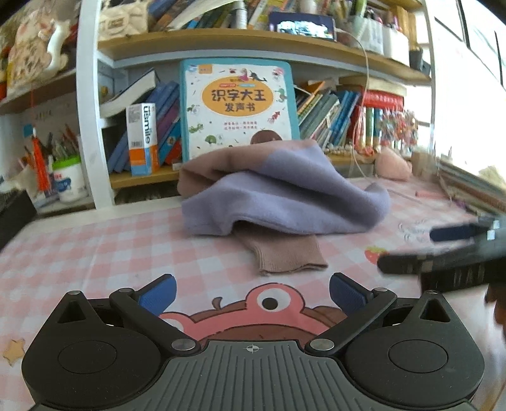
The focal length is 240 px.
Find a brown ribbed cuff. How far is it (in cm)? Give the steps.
Location: (280, 253)
Edges: (246, 246), (326, 262)
Apparent span = √((326 − 246)² + (262 − 246)²) = 82 px
Real span ≈ 9.0 cm
Depth = focal length × real span / apparent span = 240 × 9.0 / 82 = 26.3 cm
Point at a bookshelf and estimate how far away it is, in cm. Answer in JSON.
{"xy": [143, 49], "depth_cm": 36.5}
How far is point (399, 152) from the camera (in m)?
0.62
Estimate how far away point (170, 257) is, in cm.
25.7
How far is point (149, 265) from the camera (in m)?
0.24
